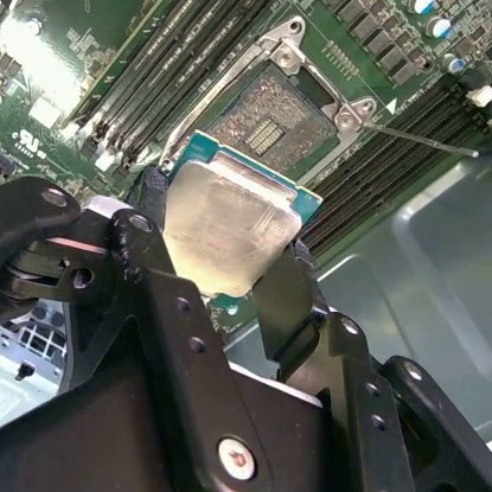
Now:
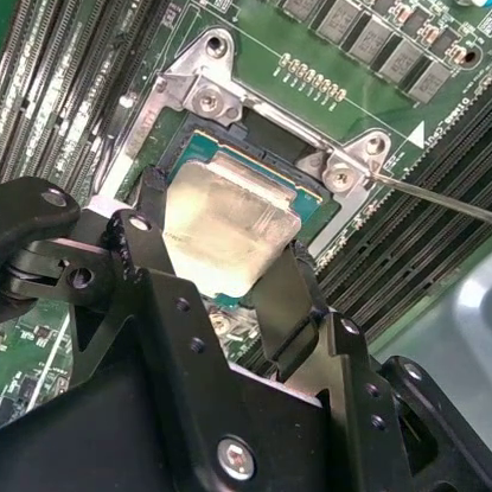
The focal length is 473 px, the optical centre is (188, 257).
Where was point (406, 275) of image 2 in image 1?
[368, 195]
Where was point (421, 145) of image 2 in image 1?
[392, 112]
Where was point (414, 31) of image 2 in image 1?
[401, 44]
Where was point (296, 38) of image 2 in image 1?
[339, 33]
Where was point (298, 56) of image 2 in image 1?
[337, 43]
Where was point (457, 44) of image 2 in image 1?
[421, 56]
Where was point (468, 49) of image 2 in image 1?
[427, 60]
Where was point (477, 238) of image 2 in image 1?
[413, 179]
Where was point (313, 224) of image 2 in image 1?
[321, 150]
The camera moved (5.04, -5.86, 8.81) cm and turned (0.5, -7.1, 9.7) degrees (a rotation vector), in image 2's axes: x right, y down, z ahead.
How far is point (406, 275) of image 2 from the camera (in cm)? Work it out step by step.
Match in image 1: (368, 195)
Lens distortion: small
With the camera's turn undone = (368, 195) rotated by (-0.5, 7.1, -9.7) degrees = (424, 160)
Shift in y = 160 − 275 = -115 px
Pixels from centre = 160 − 257 = -97 px
Depth = (focal length × move down − pixels from centre × move ahead) / shift = (473 × (-5.86) − (-97) × 8.81) / (-115) = (-2771.78 − (-854.57)) / (-115) = -1917.21 / (-115) = 16.7 cm
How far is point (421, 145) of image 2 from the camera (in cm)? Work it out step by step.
Match in image 1: (392, 112)
Lens distortion: small
With the camera's turn undone = (392, 112) rotated by (-0.5, 7.1, -9.7) degrees = (435, 69)
Shift in y = 69 − 145 = -76 px
Pixels from centre = 69 − 257 = -188 px
Depth = (focal length × move down − pixels from centre × move ahead) / shift = (473 × (-5.86) − (-188) × 8.81) / (-76) = (-2771.78 − (-1656.28)) / (-76) = -1115.5 / (-76) = 14.7 cm
